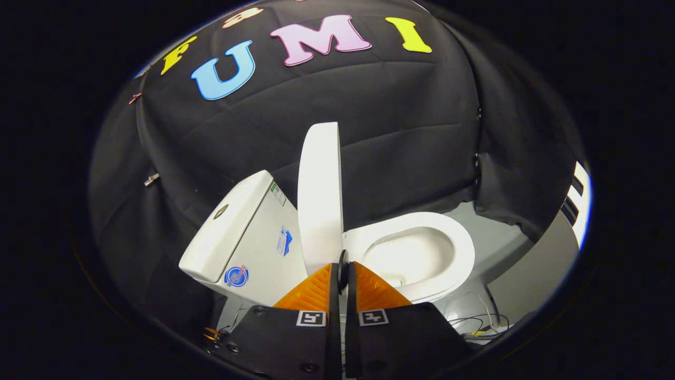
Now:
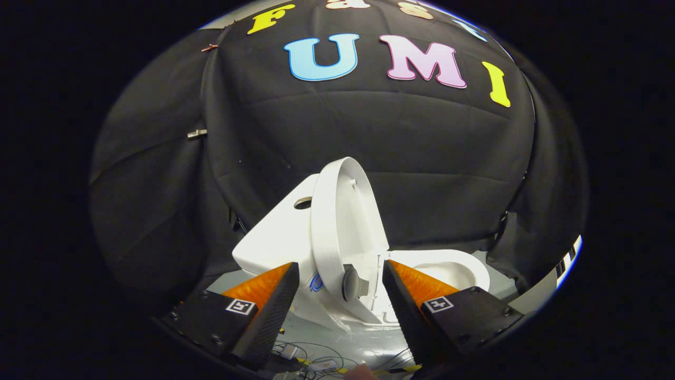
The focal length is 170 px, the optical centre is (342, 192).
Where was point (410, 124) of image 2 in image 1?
[321, 101]
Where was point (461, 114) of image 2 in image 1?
[376, 72]
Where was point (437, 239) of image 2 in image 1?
[410, 203]
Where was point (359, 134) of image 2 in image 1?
[278, 128]
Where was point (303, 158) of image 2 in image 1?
[240, 168]
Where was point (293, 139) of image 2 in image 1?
[227, 154]
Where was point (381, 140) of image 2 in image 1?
[300, 126]
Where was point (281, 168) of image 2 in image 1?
[230, 183]
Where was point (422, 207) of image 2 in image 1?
[374, 176]
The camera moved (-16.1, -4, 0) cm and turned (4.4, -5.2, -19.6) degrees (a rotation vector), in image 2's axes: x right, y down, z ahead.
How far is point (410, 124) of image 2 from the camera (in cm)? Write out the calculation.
In image 1: (321, 101)
Lens distortion: too large to triangulate
Estimated depth ≈ 57.4 cm
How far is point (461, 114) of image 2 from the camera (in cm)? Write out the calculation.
In image 1: (376, 72)
Lens distortion: too large to triangulate
Estimated depth ≈ 50.2 cm
